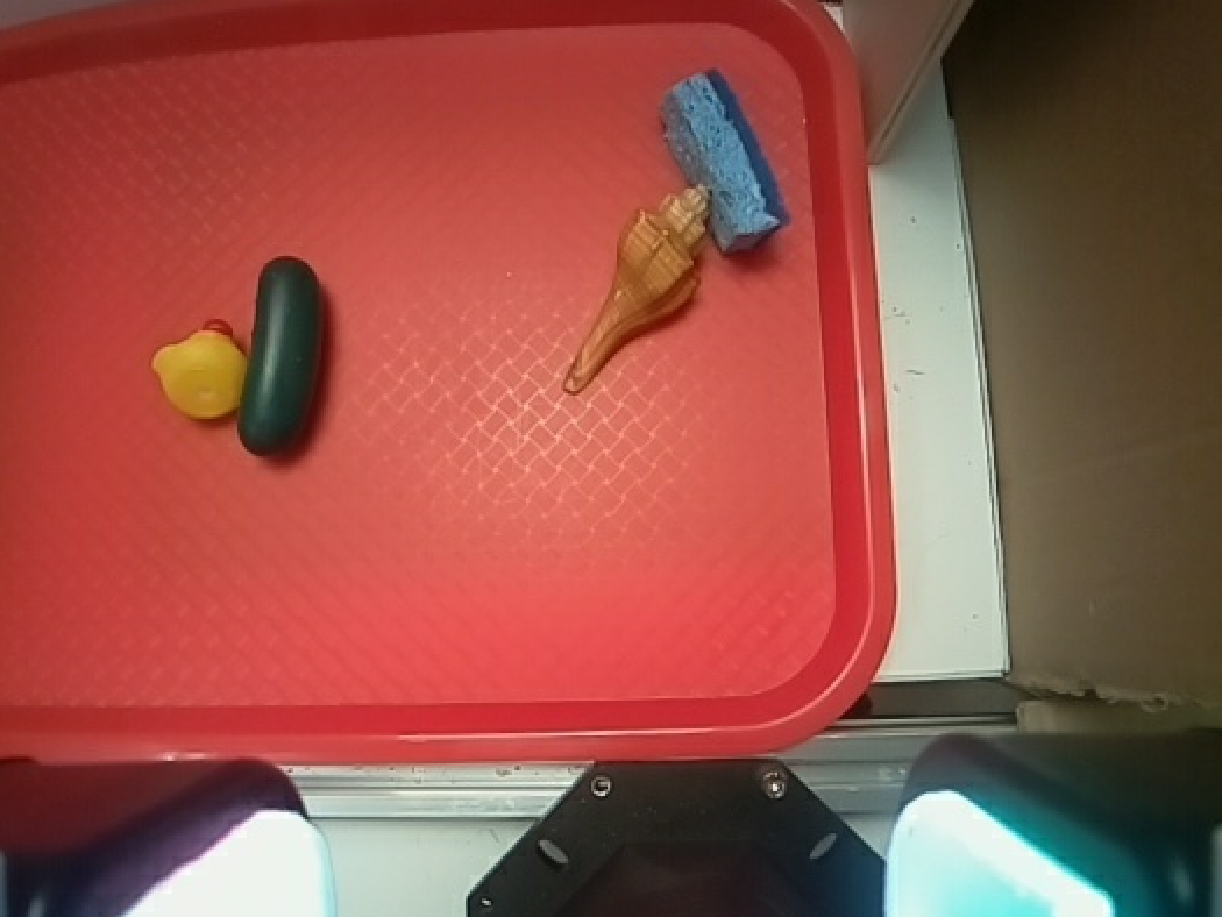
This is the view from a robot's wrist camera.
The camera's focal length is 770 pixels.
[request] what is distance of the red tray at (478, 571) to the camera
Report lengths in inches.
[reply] 11.5 inches
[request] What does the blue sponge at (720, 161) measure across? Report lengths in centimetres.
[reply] 3.0 centimetres
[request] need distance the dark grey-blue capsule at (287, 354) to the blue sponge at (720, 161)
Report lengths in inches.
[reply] 6.9 inches
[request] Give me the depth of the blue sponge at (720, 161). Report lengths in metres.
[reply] 0.282 metres
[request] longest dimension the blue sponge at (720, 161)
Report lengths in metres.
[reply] 0.068 metres
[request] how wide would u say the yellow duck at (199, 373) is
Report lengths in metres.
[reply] 0.034 metres
